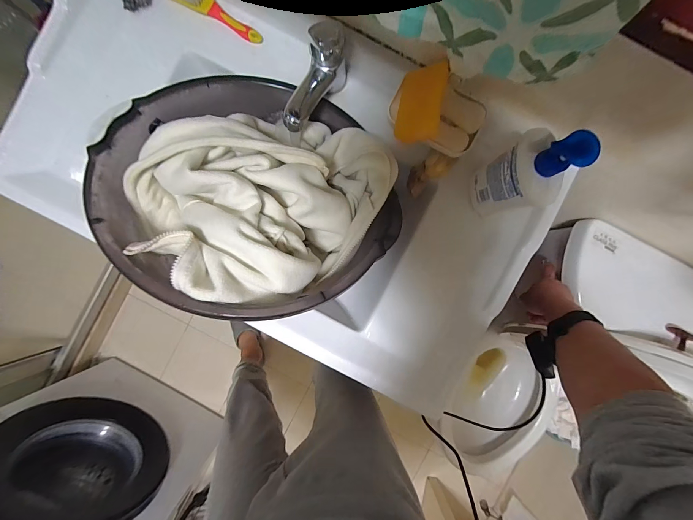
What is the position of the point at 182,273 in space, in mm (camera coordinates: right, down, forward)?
(-168, 14, 298)

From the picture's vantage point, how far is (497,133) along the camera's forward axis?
46.5 centimetres

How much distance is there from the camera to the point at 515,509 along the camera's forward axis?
119.0 cm

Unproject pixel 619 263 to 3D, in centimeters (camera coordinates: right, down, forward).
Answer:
(54.1, 0.8, 57.9)

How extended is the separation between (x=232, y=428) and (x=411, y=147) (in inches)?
28.05

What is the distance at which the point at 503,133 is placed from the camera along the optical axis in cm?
46.1

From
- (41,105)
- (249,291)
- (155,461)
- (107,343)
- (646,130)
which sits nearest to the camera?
(249,291)

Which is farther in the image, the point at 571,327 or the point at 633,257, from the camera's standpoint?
the point at 633,257

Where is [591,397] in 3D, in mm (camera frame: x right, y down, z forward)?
(285, 160, 339)

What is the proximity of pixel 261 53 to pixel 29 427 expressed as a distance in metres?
1.191

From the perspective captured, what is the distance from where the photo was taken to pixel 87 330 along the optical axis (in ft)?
3.973

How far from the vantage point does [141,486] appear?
35.34 inches

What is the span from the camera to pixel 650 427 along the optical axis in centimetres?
23.7

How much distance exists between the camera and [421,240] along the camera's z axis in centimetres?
48.9

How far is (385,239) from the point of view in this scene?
389 mm

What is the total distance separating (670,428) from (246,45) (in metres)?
0.683

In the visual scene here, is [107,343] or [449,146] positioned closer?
[449,146]

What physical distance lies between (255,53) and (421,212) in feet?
1.240

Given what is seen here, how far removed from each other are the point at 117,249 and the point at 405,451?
1443mm

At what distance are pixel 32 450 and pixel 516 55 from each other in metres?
1.338

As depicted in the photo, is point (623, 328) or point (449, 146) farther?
point (623, 328)

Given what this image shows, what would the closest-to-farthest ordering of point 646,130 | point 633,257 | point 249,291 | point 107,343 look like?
point 249,291, point 646,130, point 633,257, point 107,343

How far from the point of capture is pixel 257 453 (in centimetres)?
60.7
